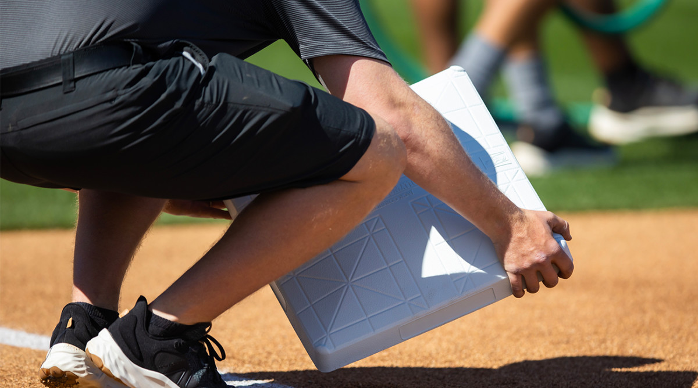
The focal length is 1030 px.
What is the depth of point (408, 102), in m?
0.881
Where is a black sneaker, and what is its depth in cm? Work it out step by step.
Position in the image: (558, 152)
Opposite edges: (512, 149), (615, 154)
Span in the image = √((615 − 512)² + (154 − 149)²) = 103 px
Physical span ≈ 27.0 cm
Depth = focal length × physical span ÷ span in the image = 1030 × 27.0 ÷ 103 = 270.0 cm
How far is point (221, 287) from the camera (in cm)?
84.7
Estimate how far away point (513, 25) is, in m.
2.218
